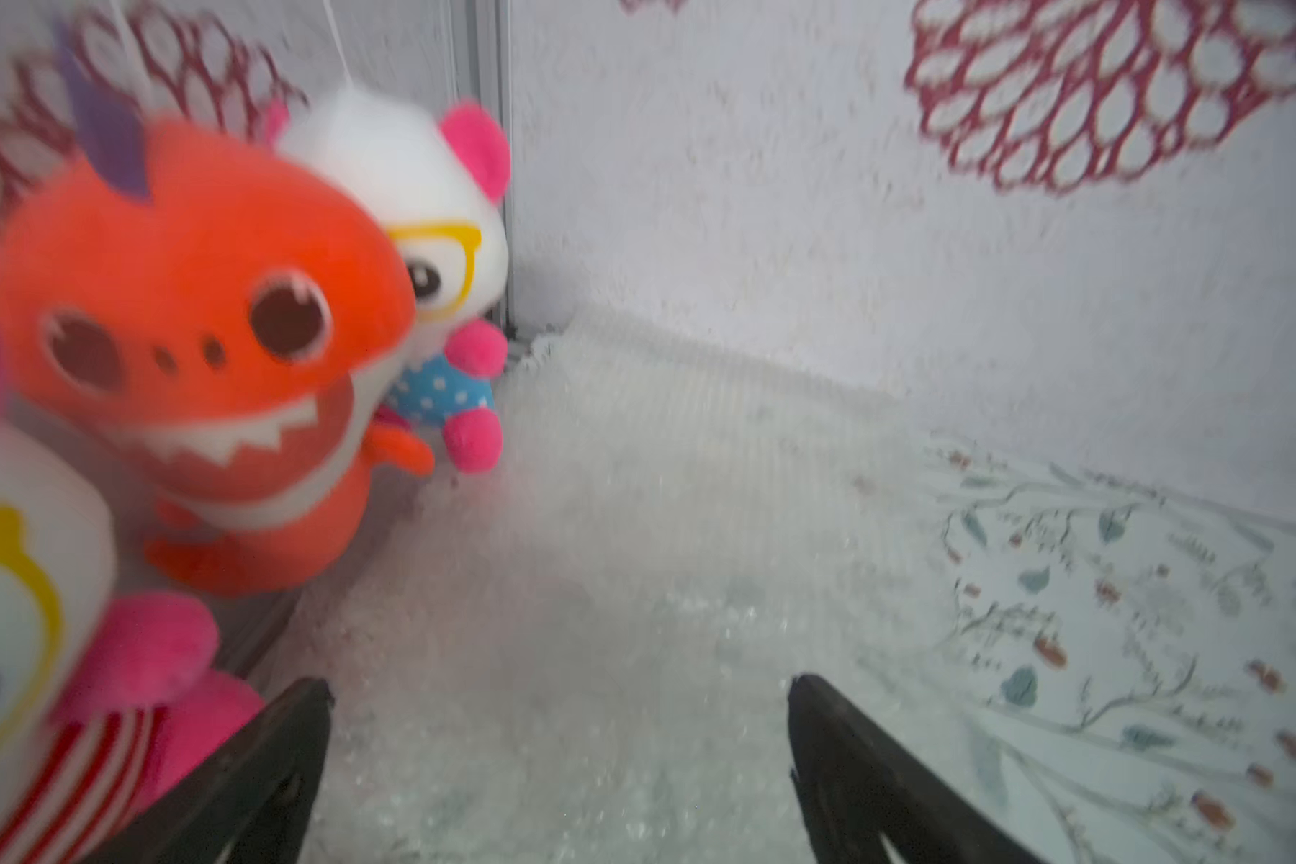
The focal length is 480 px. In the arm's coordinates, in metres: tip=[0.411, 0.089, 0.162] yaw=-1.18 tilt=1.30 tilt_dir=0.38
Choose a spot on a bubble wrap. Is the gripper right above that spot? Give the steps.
Bubble wrap: at (559, 646)
Where the gripper would land: (573, 849)
Gap right in the picture: about -0.008 m
Gap up in the picture: about 0.077 m
Picture right, in the arm's axes = (cos(yaw), sin(yaw)) = (cos(-1.18), sin(-1.18)) = (0.381, -0.925)
Picture up, in the arm's axes = (-sin(yaw), cos(yaw)) = (0.925, 0.381)
Move = gap right * picture right + gap up * picture up = -0.008 * (0.381, -0.925) + 0.077 * (0.925, 0.381) = (0.068, 0.037) m
Target = tip + move = (0.411, 0.089) + (0.068, 0.037) = (0.479, 0.126) m
Distance to move = sqrt(0.068^2 + 0.037^2) = 0.077 m
Lined up (within 0.02 m)? 0.077 >= 0.02, so no
